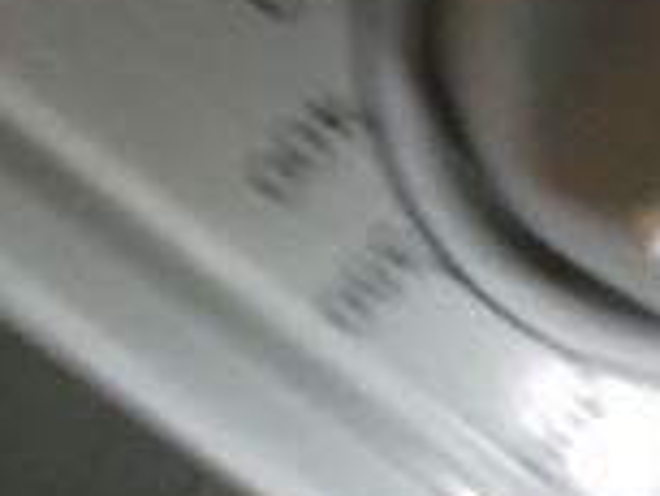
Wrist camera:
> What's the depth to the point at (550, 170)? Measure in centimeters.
Roughly 6.3 centimeters
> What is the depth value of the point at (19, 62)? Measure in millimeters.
Roughly 66 millimeters
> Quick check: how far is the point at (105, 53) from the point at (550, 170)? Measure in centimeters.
Roughly 2.3 centimeters
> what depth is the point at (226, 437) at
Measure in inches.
Roughly 2.8 inches
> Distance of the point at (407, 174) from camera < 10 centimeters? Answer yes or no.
Yes
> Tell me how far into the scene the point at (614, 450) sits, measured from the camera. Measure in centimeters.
Roughly 7.5 centimeters
